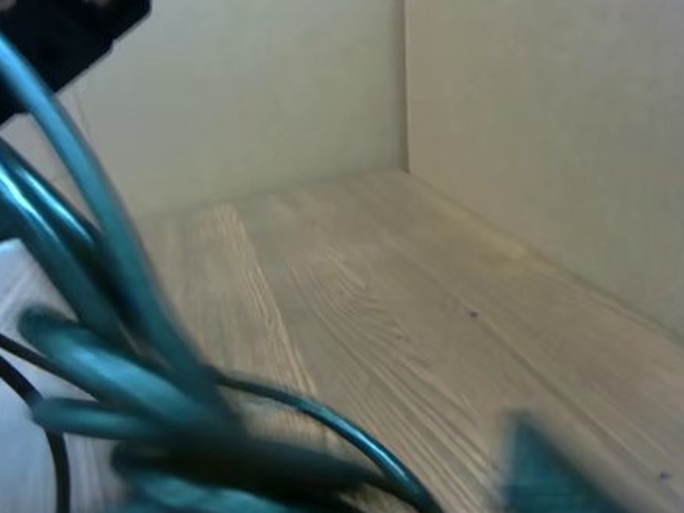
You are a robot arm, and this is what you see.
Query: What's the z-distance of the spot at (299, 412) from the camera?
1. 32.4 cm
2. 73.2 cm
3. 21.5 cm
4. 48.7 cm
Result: 4. 48.7 cm
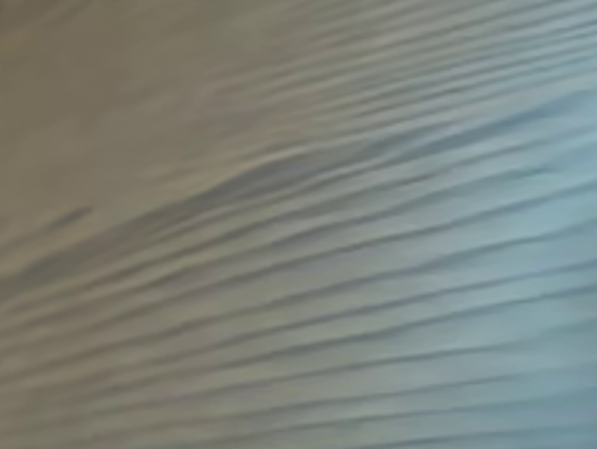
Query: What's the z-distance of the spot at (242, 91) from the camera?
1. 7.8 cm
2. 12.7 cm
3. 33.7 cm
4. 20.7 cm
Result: 3. 33.7 cm
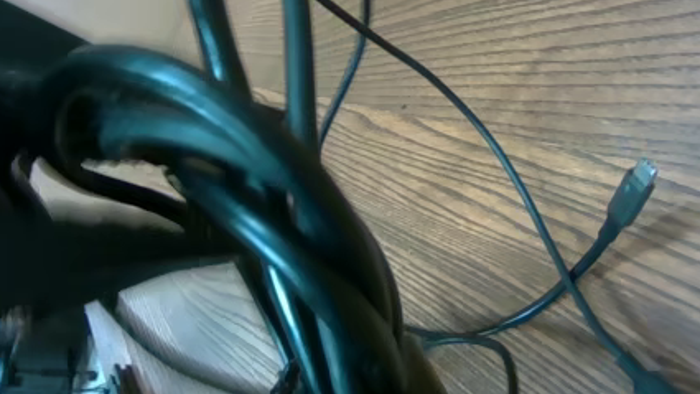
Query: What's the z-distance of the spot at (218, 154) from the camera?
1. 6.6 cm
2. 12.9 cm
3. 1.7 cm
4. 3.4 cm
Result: 1. 6.6 cm
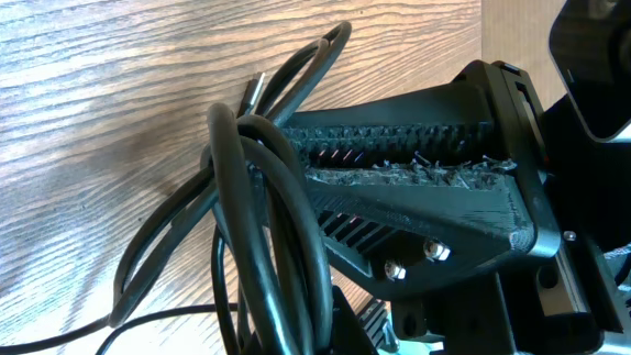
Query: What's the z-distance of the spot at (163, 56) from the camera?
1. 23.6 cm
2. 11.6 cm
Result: 1. 23.6 cm
